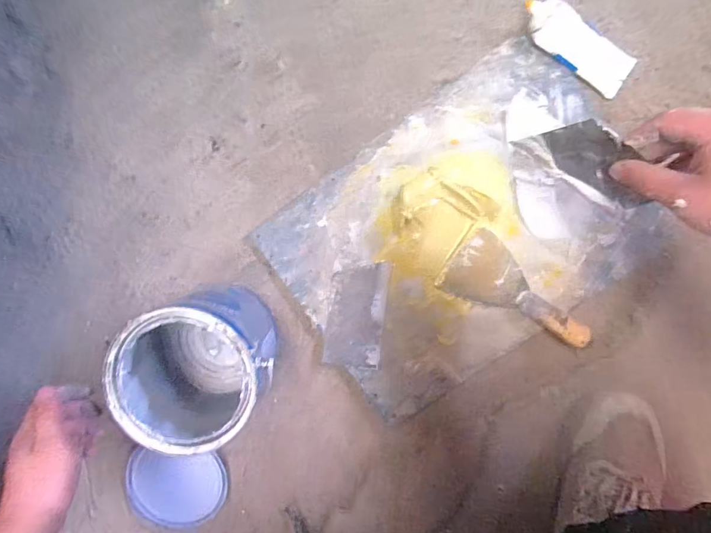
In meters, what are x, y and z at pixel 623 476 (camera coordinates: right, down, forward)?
(0.295, 0.233, 0.467)

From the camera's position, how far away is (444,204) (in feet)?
1.670

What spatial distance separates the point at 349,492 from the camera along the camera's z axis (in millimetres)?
562

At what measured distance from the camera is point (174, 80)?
1.689 feet

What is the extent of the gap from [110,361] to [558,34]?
0.618 m

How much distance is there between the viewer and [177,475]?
0.558 m

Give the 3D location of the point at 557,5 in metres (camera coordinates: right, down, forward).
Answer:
(0.231, -0.302, 0.480)

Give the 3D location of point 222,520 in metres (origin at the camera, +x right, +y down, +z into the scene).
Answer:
(-0.199, 0.378, 0.579)

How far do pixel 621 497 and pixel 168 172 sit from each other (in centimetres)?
67.0

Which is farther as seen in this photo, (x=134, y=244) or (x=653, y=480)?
(x=134, y=244)

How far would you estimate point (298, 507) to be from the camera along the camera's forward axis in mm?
571

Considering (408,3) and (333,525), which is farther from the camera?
(333,525)

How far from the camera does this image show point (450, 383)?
54.7 cm

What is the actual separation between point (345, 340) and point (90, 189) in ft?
1.371

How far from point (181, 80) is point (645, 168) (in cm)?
52.3

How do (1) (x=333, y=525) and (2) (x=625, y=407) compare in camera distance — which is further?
(1) (x=333, y=525)

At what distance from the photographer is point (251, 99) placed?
51.9cm

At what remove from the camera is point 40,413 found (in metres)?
0.363

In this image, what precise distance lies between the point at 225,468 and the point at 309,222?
373 millimetres

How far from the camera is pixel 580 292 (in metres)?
0.534

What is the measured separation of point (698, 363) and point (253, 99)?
2.152 ft
